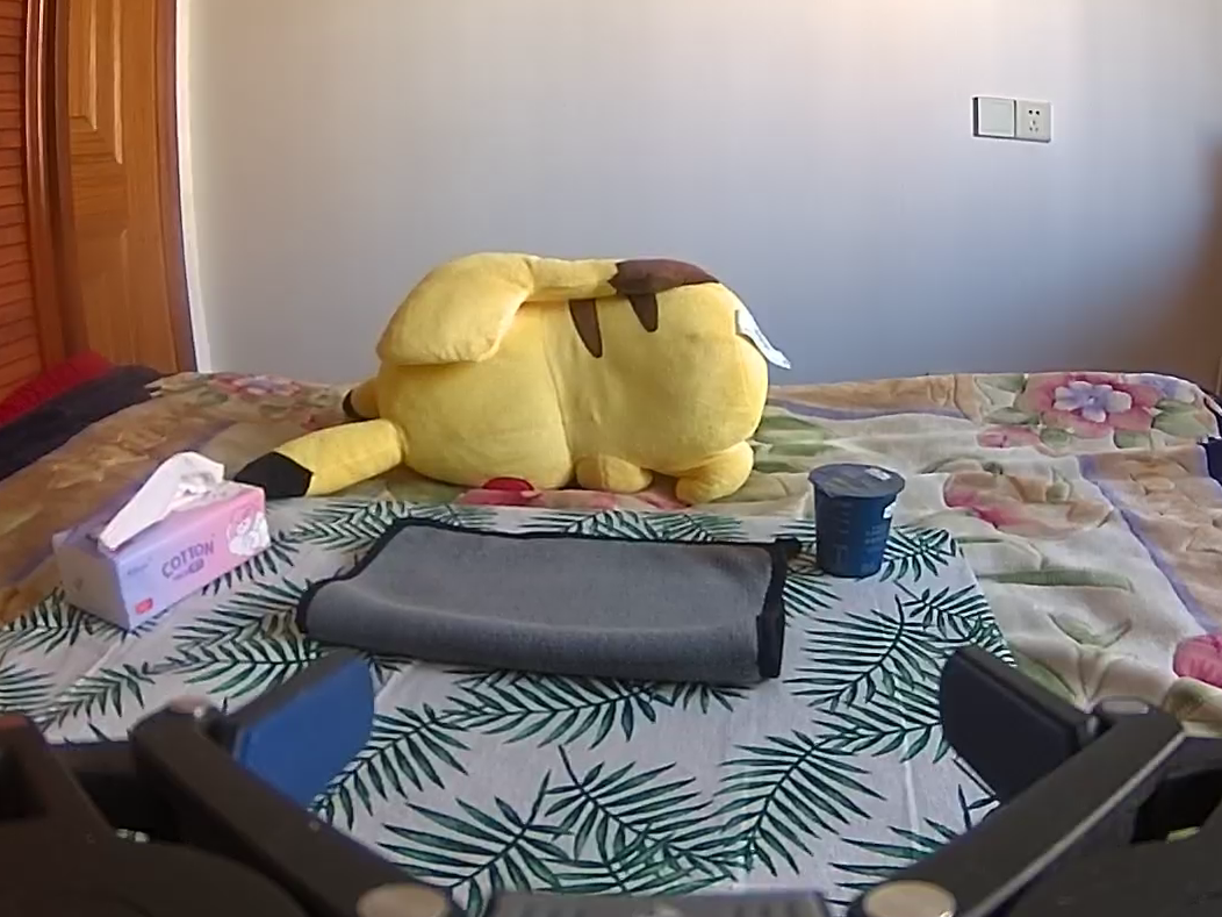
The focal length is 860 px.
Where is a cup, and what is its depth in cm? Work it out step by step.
Pixel: (855, 517)
Edge pixels: (857, 464), (857, 579)
Span in the image = 579 - 464 = 115 px
Actual span ≈ 8.2 cm
Depth = focal length · actual span / span in the image = 860 · 8.2 / 115 = 61.3 cm
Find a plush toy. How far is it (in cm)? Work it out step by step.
Pixel: (559, 384)
Edge pixels: (514, 483), (521, 253)
Span in the image = √((521 - 514)² + (483 - 253)²) = 230 px
Actual span ≈ 22.4 cm
Depth = focal length · actual span / span in the image = 860 · 22.4 / 230 = 83.8 cm
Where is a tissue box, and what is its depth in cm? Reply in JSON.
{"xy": [164, 558], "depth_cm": 52.2}
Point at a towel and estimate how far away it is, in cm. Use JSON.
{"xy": [553, 604], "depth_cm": 53.8}
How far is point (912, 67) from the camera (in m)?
1.59
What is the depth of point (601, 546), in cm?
63.3
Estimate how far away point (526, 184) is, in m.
1.77
